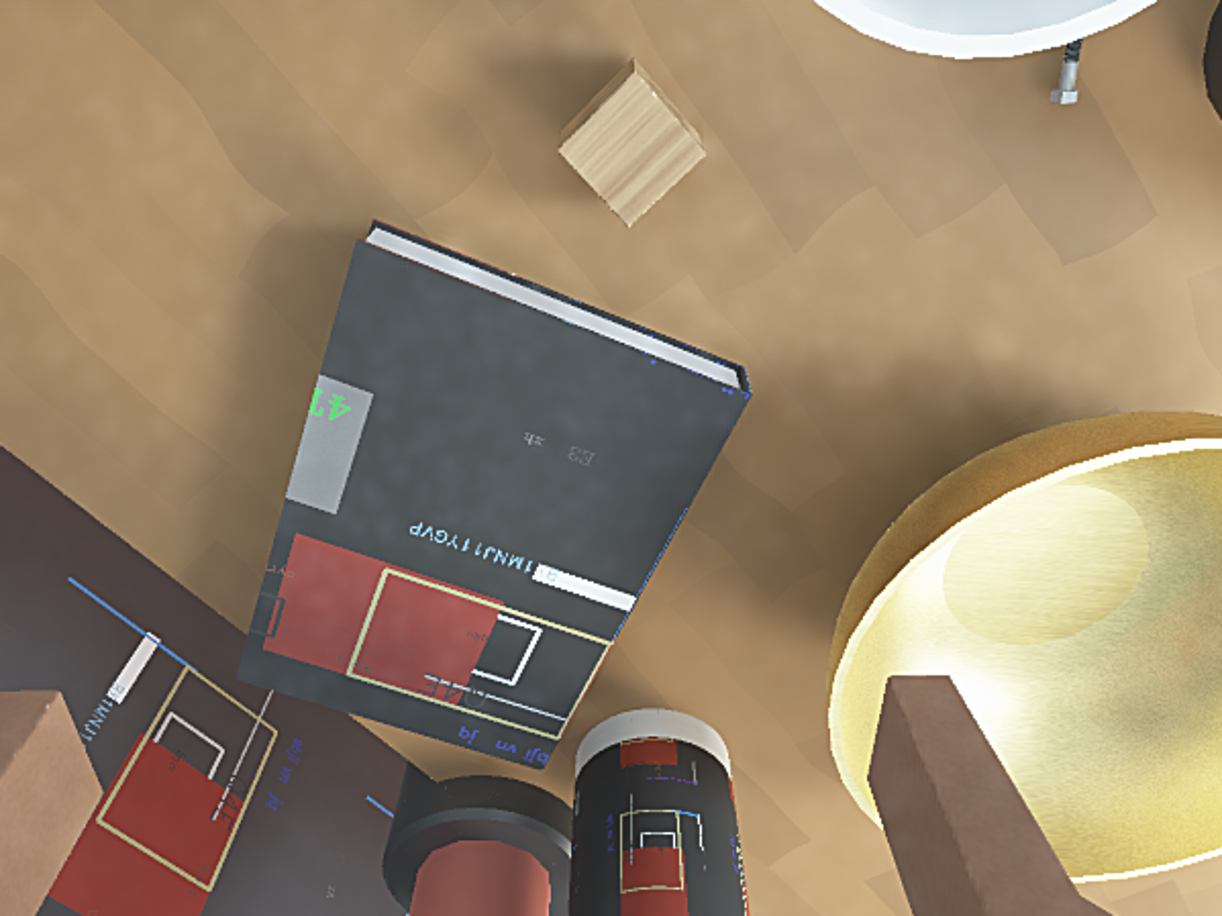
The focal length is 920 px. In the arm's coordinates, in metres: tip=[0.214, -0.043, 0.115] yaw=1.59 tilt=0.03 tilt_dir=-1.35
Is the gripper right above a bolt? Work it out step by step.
Bolt: pixel (1067, 76)
Where the gripper would land: (560, 264)
Error right in the picture ~ 0.134 m
Error up in the picture ~ 0.050 m
Picture right, in the arm's axes = (cos(yaw), sin(yaw)) = (cos(1.59), sin(1.59)) = (-0.019, 1.000)
Picture up, in the arm's axes = (-sin(yaw), cos(yaw)) = (-1.000, -0.019)
Move = error right * picture right + error up * picture up = 0.134 * (-0.019, 1.000) + 0.050 * (-1.000, -0.019) = (-0.053, 0.133) m
New position = tip + move = (0.214, -0.043) + (-0.053, 0.133) = (0.161, 0.090) m
Length of the move = sqrt((-0.053)**2 + 0.133**2) = 0.143 m
Lined up (within 0.02 m)? 0.143 >= 0.02, so no
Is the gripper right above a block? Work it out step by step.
Block: pixel (631, 143)
Where the gripper would land: (560, 264)
Error right in the picture ~ 0.021 m
Error up in the picture ~ 0.039 m
Picture right, in the arm's axes = (cos(yaw), sin(yaw)) = (cos(1.59), sin(1.59)) = (-0.019, 1.000)
Picture up, in the arm's axes = (-sin(yaw), cos(yaw)) = (-1.000, -0.019)
Move = error right * picture right + error up * picture up = 0.021 * (-0.019, 1.000) + 0.039 * (-1.000, -0.019) = (-0.039, 0.020) m
New position = tip + move = (0.214, -0.043) + (-0.039, 0.020) = (0.175, -0.023) m
Length of the move = sqrt((-0.039)**2 + 0.020**2) = 0.044 m
Lined up (within 0.02 m)? 0.044 >= 0.02, so no
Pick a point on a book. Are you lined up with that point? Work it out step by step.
Book: pixel (478, 498)
Where the gripper would land: (560, 264)
Error right in the picture ~ -0.027 m
Error up in the picture ~ -0.070 m
Picture right, in the arm's axes = (cos(yaw), sin(yaw)) = (cos(1.59), sin(1.59)) = (-0.019, 1.000)
Picture up, in the arm's axes = (-sin(yaw), cos(yaw)) = (-1.000, -0.019)
Move = error right * picture right + error up * picture up = -0.027 * (-0.019, 1.000) + (-0.070) * (-1.000, -0.019) = (0.071, -0.026) m
New position = tip + move = (0.214, -0.043) + (0.071, -0.026) = (0.285, -0.069) m
Length of the move = sqrt(0.071**2 + (-0.026)**2) = 0.076 m
Lined up (within 0.02 m)? 0.076 >= 0.02, so no
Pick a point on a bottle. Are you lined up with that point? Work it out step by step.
Bottle: pixel (655, 855)
Where the gripper would land: (560, 264)
Error right in the picture ~ 0.030 m
Error up in the picture ~ -0.183 m
Picture right, in the arm's axes = (cos(yaw), sin(yaw)) = (cos(1.59), sin(1.59)) = (-0.019, 1.000)
Picture up, in the arm's axes = (-sin(yaw), cos(yaw)) = (-1.000, -0.019)
Move = error right * picture right + error up * picture up = 0.030 * (-0.019, 1.000) + (-0.183) * (-1.000, -0.019) = (0.182, 0.033) m
New position = tip + move = (0.214, -0.043) + (0.182, 0.033) = (0.396, -0.010) m
Length of the move = sqrt(0.182**2 + 0.033**2) = 0.185 m
Lined up (within 0.02 m)? 0.185 >= 0.02, so no
